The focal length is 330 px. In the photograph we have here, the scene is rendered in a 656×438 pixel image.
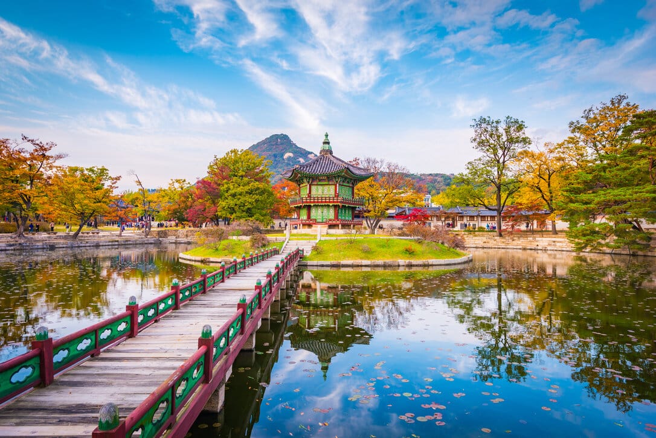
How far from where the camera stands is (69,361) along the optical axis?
573 centimetres

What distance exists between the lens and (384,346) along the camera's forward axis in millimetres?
9945

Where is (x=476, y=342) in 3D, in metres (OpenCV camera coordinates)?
(4.61, 3.84, 10.23)

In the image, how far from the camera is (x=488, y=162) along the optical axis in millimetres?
48469

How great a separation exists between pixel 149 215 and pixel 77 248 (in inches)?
778

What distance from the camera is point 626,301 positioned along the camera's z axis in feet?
49.0

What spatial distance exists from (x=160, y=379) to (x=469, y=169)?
51.7 m

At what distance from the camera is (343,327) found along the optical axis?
11867mm

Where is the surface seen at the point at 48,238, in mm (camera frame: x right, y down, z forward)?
(-34417, 2381, 40688)

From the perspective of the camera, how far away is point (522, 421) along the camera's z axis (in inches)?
241

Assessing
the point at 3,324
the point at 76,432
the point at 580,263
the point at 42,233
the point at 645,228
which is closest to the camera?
the point at 76,432

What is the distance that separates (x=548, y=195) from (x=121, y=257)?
5453 cm

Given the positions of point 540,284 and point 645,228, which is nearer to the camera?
point 540,284

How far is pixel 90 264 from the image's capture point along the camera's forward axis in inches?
1067

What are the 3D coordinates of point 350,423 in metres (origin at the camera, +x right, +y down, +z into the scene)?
(0.41, 3.74, 6.03)

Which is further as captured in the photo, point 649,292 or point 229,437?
point 649,292

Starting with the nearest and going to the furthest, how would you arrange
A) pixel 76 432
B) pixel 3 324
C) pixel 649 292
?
pixel 76 432, pixel 3 324, pixel 649 292

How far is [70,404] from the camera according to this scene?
15.5 ft

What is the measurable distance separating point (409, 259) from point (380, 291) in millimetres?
12546

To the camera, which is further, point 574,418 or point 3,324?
point 3,324

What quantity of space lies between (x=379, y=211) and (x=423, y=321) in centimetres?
3602

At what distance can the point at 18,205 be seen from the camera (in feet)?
139

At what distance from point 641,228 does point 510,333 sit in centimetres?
3540
